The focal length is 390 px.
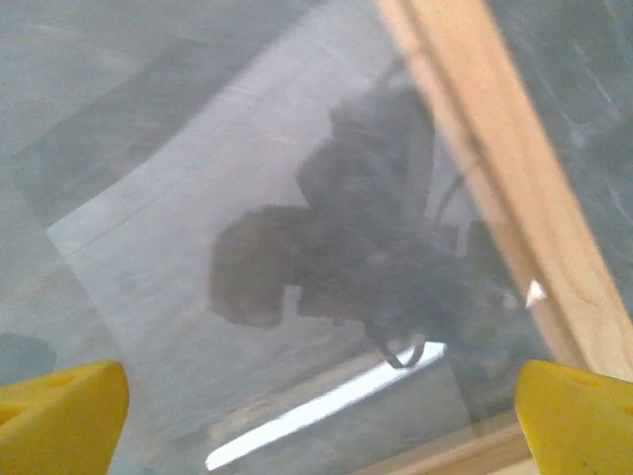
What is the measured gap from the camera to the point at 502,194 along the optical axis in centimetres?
11.3

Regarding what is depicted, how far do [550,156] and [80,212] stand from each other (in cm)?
14.9

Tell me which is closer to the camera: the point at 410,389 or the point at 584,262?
the point at 584,262

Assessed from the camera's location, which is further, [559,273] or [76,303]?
[76,303]

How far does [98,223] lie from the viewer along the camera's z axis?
13.3cm

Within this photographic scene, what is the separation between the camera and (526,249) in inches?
4.56

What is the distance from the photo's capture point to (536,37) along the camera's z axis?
0.11 metres

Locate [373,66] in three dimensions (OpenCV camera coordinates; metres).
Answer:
(0.016, -0.049, 0.113)

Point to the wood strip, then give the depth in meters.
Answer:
[495,168], 0.110 meters

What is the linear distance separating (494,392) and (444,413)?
18 mm

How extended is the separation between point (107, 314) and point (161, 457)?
0.202 ft

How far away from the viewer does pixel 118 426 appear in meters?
0.09

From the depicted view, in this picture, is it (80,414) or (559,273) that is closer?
(80,414)

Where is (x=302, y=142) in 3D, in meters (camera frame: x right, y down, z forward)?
(-0.006, -0.029, 0.120)

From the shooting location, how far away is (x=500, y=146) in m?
0.11

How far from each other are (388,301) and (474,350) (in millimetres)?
33

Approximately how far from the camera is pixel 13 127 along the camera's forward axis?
0.13 meters

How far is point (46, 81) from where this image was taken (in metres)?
0.12
